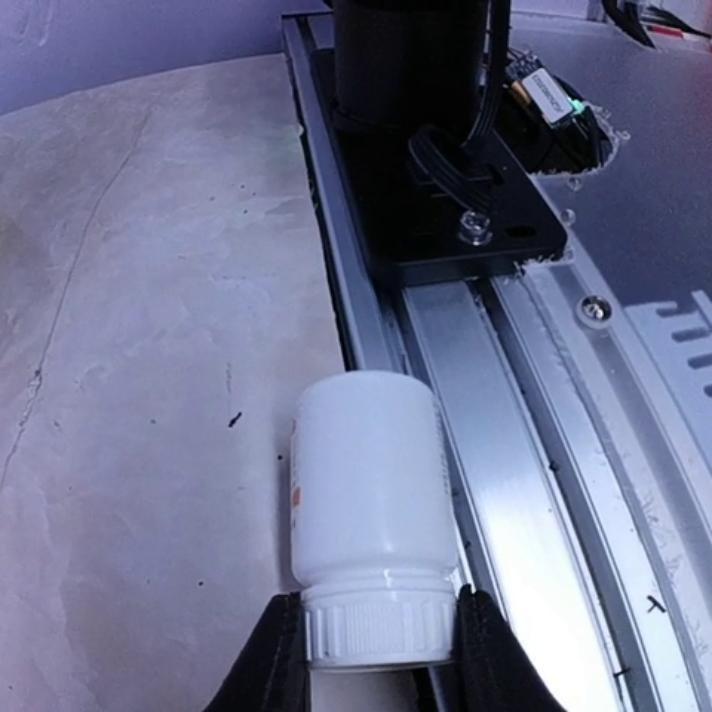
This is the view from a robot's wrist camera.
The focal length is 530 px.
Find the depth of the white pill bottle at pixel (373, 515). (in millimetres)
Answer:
88
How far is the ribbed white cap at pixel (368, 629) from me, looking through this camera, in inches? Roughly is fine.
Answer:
3
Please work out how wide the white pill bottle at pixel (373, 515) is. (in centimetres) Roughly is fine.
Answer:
3
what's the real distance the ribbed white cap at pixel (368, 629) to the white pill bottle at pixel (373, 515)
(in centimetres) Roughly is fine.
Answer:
2
